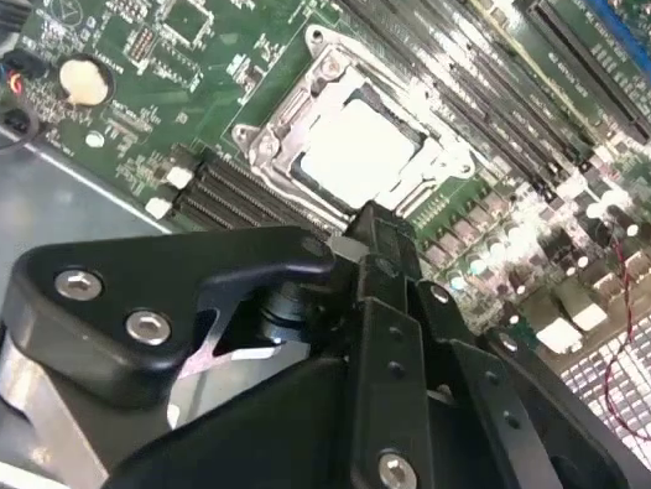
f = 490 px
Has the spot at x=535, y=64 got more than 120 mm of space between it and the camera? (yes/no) Yes.
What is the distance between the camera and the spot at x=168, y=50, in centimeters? About 21.8 cm.
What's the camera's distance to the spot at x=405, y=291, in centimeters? About 12.0 cm.
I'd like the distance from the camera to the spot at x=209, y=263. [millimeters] About 94 mm.
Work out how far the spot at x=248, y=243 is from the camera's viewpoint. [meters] About 0.105 m.
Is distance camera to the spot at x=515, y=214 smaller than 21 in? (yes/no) Yes.
